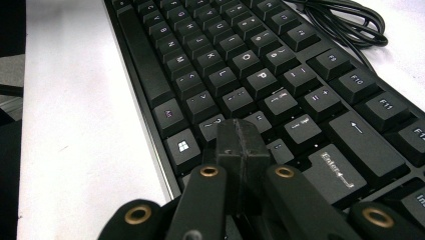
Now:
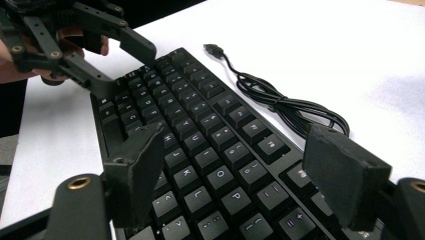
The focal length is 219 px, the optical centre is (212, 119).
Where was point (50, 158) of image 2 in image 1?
[64, 49]
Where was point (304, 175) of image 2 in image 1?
[334, 59]
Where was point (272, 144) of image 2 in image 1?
[302, 33]
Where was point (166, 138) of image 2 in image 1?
[188, 26]
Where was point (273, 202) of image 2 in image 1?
[299, 81]
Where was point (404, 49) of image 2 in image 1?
out of view
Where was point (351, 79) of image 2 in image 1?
out of view
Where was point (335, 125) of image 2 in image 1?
[370, 23]
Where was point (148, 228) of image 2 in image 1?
[172, 100]
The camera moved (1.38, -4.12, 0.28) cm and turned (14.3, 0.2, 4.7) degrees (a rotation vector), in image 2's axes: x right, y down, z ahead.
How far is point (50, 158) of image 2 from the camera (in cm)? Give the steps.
Same point in image 1: (64, 49)
Lens distortion: small
Without the rotation = (64, 49) rotated by (-14.3, -0.2, -4.7) degrees = (66, 117)
Shift in y = 117 - 158 = -41 px
Pixels from centre = 117 - 119 = -2 px
Depth = (focal length * move down - pixels from centre * move ahead) / shift = (219 * (-4.12) - (-2) * 0.28) / (-41) = (-902.28 - (-0.56)) / (-41) = -901.72 / (-41) = 22.0 cm
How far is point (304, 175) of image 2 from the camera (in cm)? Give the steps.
Same point in image 1: (334, 59)
Lens distortion: small
Without the rotation = (334, 59) rotated by (-14.3, -0.2, -4.7) degrees = (325, 106)
Shift in y = 106 - 175 = -69 px
Pixels from centre = 106 - 119 = -13 px
Depth = (focal length * move down - pixels from centre * move ahead) / shift = (219 * (-4.12) - (-13) * 0.28) / (-69) = (-902.28 - (-3.64)) / (-69) = -898.64 / (-69) = 13.0 cm
